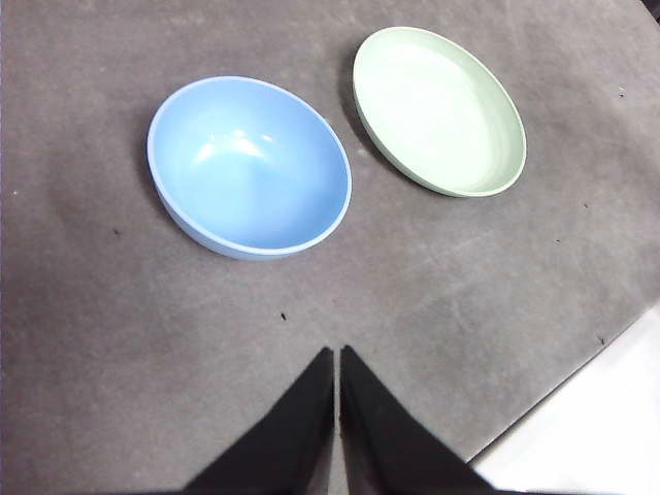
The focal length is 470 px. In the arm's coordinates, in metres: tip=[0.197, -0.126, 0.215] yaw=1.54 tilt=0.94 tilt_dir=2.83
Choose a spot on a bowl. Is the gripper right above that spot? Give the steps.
Bowl: pixel (248, 164)
Going straight down, the gripper lands at: (223, 454)
Gap right in the image ≈ -0.009 m (as if seen from straight overhead; perspective puts the point's pixel right of the landing spot)
Gap up in the image ≈ 0.202 m
Image right, in the arm's axes = (cos(yaw), sin(yaw)) = (cos(1.54), sin(1.54)) = (0.031, 1.000)
Image up, in the arm's axes = (-sin(yaw), cos(yaw)) = (-1.000, 0.031)
Move = gap right · image right + gap up · image up = -0.009 · (0.031, 1.000) + 0.202 · (-1.000, 0.031) = (-0.202, -0.003) m
New position = tip + move = (0.197, -0.126) + (-0.202, -0.003) = (-0.005, -0.129) m
Distance to move = √((-0.202)² + (-0.003)²) = 0.202 m
Lined up (within 0.02 m)? 0.202 ≥ 0.02, so no
